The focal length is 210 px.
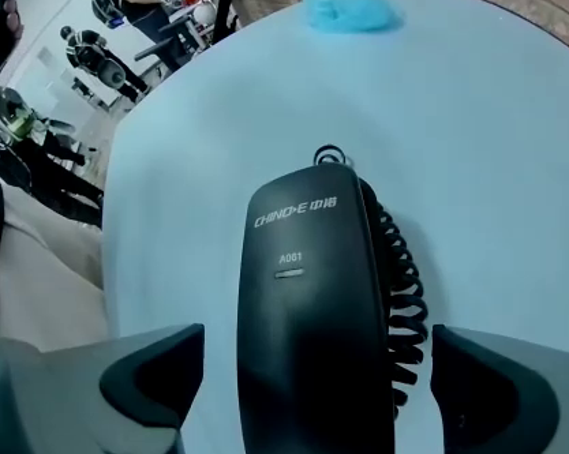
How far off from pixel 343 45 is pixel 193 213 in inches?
10.43

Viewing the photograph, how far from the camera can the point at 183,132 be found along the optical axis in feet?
0.79

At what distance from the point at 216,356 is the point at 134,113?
0.48 m

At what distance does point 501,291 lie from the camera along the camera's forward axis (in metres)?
0.08

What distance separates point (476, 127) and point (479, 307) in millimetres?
142

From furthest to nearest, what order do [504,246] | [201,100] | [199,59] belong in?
1. [199,59]
2. [201,100]
3. [504,246]

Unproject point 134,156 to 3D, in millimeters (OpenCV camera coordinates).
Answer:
(-231, -107, 279)

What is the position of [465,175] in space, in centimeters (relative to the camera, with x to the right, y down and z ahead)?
(12.7, -3.8, 11.1)

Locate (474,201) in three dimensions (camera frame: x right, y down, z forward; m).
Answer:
(0.127, -0.018, 0.105)

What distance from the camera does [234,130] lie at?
0.673 ft

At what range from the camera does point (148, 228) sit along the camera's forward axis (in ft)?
0.67

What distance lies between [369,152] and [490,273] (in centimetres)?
12.0

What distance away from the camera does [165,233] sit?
19.1 cm

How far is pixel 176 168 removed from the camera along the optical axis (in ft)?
0.72

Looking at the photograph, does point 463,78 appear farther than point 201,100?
No

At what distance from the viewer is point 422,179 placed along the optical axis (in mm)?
123

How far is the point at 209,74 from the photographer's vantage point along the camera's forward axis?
0.29 metres

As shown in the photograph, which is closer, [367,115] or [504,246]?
[504,246]

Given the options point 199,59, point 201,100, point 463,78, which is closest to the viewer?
point 463,78

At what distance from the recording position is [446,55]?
0.15 metres

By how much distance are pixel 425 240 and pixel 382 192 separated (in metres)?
0.04

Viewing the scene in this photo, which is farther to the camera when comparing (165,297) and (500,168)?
(165,297)

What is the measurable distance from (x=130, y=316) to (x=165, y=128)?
245 mm
